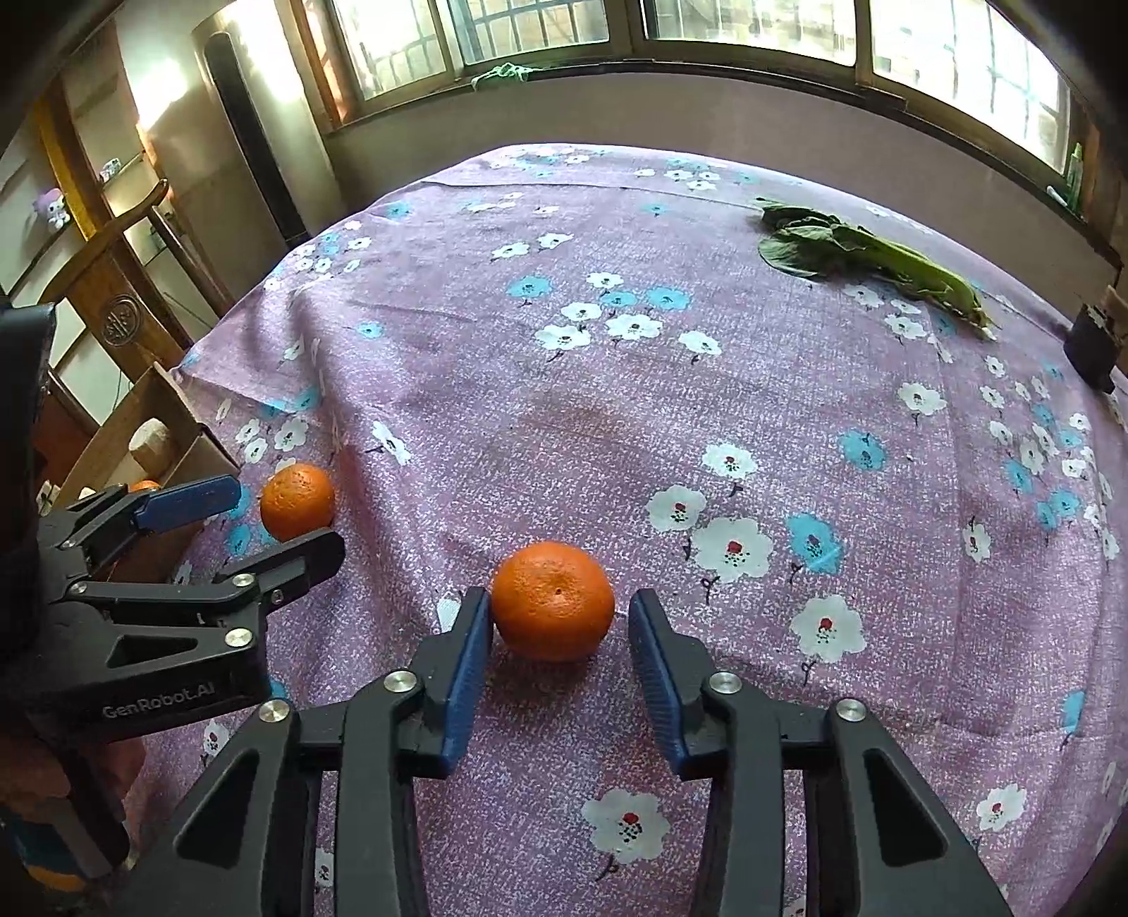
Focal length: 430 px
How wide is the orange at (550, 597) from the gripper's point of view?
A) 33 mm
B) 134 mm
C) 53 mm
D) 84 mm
A

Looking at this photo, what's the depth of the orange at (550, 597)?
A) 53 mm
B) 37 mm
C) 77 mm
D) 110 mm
D

